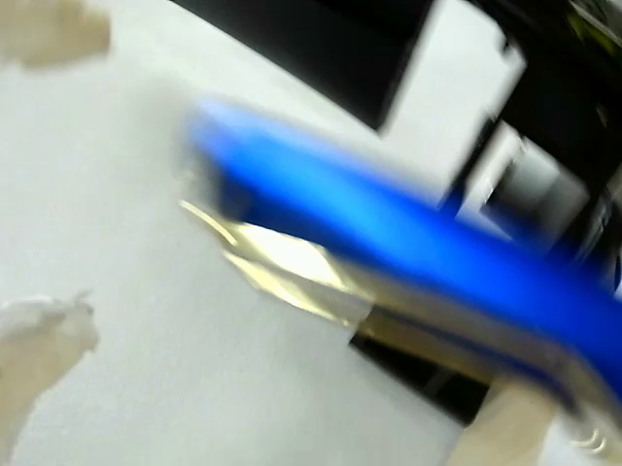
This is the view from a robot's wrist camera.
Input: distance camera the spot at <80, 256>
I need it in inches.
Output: 22.9 in
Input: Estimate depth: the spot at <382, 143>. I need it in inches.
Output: 27.2 in
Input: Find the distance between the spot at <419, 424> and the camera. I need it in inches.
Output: 21.3 in
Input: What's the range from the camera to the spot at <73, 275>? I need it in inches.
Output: 22.5 in
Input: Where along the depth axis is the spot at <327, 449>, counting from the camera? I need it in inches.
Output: 20.4 in
